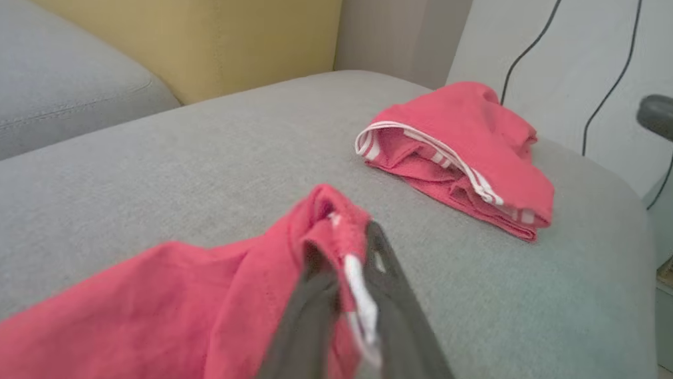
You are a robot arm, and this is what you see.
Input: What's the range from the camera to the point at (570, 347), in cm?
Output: 20.0 cm
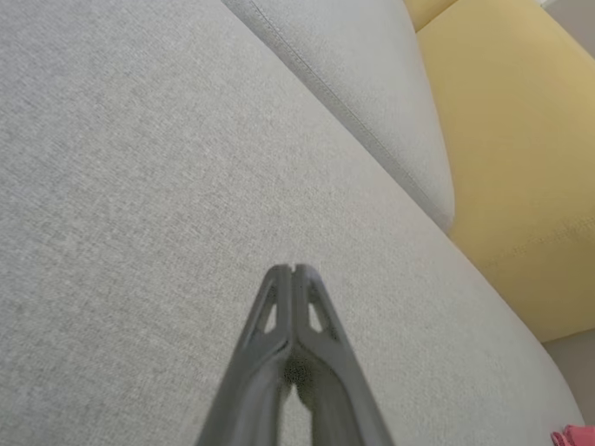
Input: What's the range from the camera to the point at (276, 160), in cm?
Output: 29.0 cm
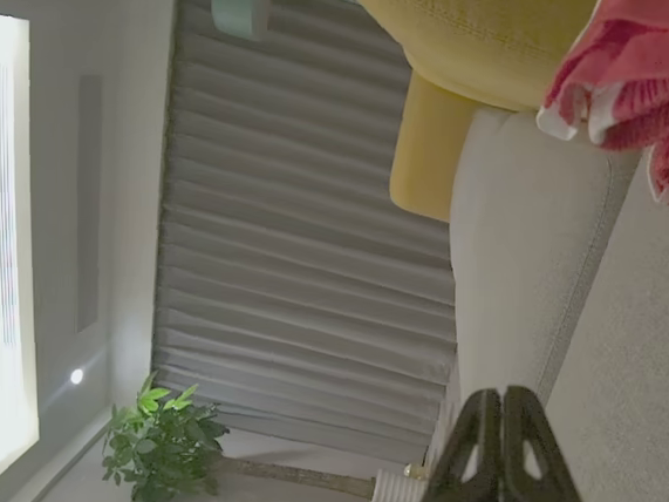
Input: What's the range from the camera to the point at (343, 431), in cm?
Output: 444.4 cm
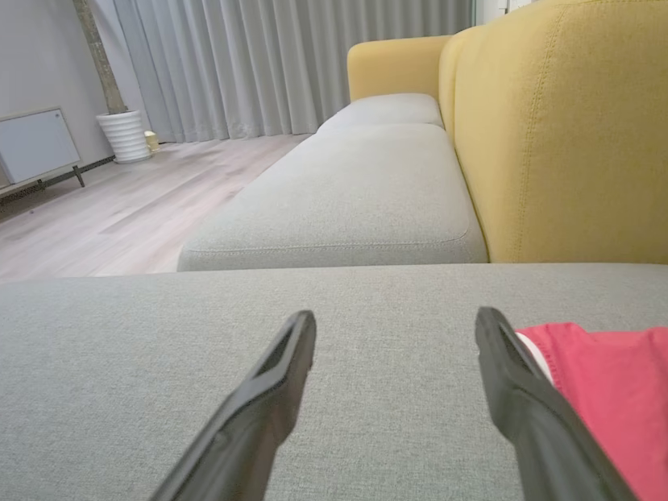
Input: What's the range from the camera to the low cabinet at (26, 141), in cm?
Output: 248.5 cm
